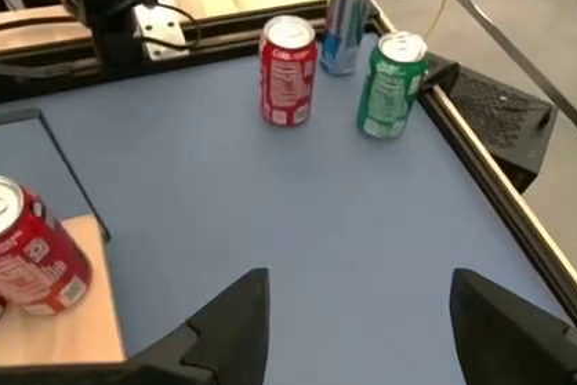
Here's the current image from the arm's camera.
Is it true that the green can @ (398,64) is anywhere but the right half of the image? no
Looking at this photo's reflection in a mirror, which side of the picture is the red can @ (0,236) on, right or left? right
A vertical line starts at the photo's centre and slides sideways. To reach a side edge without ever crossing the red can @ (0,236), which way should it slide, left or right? right
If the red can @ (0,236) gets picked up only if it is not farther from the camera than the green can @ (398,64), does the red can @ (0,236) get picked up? yes
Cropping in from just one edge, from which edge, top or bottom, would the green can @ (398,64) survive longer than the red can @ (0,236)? bottom
